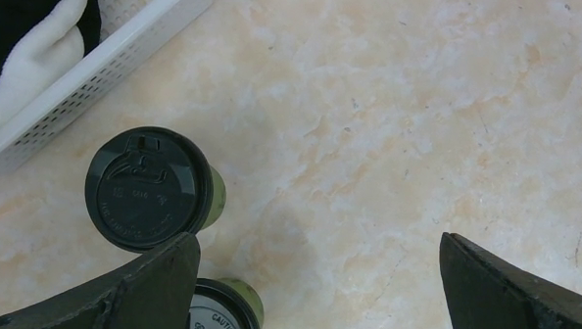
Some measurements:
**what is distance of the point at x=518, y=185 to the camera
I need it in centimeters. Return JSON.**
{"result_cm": 38.0}

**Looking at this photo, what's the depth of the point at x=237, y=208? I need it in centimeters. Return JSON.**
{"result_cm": 40.6}

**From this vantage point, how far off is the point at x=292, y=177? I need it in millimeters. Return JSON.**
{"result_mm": 404}

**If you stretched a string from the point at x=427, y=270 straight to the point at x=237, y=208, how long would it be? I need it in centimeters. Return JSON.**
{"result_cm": 18.8}

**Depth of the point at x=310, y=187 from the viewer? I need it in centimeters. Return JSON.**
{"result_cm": 40.1}

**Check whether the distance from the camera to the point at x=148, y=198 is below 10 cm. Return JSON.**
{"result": false}

